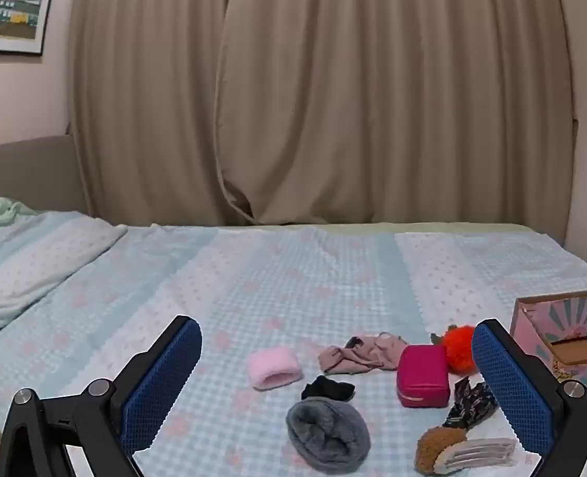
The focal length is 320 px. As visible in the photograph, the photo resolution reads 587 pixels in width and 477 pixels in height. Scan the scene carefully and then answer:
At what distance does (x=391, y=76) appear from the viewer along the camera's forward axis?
978mm

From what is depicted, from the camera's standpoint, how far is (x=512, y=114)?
0.955 metres

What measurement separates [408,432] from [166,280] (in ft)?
2.152

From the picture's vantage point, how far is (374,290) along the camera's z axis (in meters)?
0.676

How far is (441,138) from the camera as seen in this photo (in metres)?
1.018

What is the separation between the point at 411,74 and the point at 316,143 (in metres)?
0.420

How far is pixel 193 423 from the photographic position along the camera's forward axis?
365mm

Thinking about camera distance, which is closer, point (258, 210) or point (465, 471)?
point (465, 471)

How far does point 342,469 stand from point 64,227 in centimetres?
103.5

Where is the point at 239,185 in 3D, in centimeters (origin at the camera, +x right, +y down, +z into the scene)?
(-19.1, -18.3, 109.9)

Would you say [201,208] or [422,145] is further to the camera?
[201,208]

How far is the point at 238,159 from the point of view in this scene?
3.503 ft

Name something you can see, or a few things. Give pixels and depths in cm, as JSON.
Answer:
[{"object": "pink wristband", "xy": [273, 367], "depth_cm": 42.3}, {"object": "bed", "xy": [285, 273], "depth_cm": 77.6}, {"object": "magenta pouch", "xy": [423, 375], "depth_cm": 37.5}, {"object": "mauve cloth", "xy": [364, 352], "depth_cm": 45.9}, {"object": "black scrap", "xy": [327, 388], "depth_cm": 39.3}, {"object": "grey knit roll", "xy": [329, 435], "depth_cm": 28.9}]

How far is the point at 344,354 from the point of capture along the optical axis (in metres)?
0.452

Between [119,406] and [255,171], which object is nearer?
[119,406]

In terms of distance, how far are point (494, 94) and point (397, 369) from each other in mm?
1052

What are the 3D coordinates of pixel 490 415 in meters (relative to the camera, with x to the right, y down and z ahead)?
(0.247, 0.238, 0.315)

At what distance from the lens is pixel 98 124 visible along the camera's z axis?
116.7 centimetres
